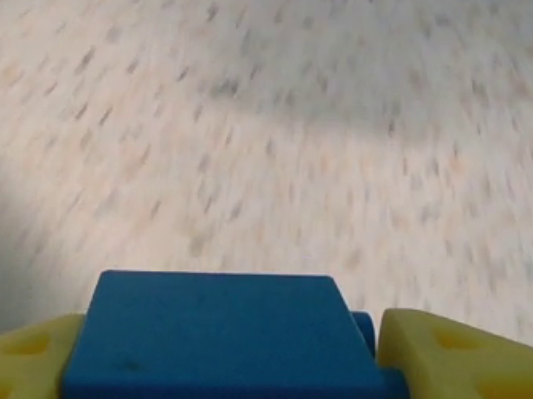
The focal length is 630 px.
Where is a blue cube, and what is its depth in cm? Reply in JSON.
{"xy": [213, 374], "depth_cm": 7.0}
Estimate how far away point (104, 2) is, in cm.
16.9
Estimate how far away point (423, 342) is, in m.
0.08
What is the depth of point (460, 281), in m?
0.17
